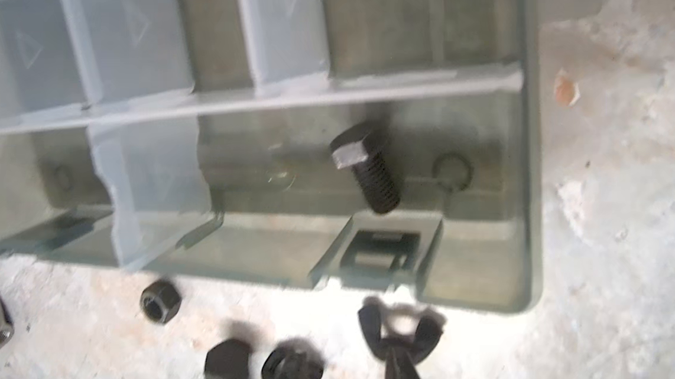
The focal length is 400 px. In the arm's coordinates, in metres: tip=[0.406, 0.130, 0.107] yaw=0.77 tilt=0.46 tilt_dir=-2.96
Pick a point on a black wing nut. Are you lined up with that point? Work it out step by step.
Black wing nut: at (421, 342)
Spot straight below the gripper: (393, 276)
Offset right in the picture ≈ 0.004 m
Offset up in the picture ≈ -0.049 m
Picture right, in the arm's axes = (cos(yaw), sin(yaw)) = (cos(0.77), sin(0.77)) = (0.718, 0.696)
Picture up, in the arm's axes = (-sin(yaw), cos(yaw)) = (-0.696, 0.718)
Move = offset right × picture right + offset up × picture up = 0.004 × (0.718, 0.696) + (-0.049) × (-0.696, 0.718) = (0.037, -0.032) m
New position = tip + move = (0.406, 0.130) + (0.037, -0.032) = (0.443, 0.098) m
Length of the move = √(0.037² + (-0.032)²) = 0.049 m
Lined up (within 0.02 m)? 0.049 ≥ 0.02, so no
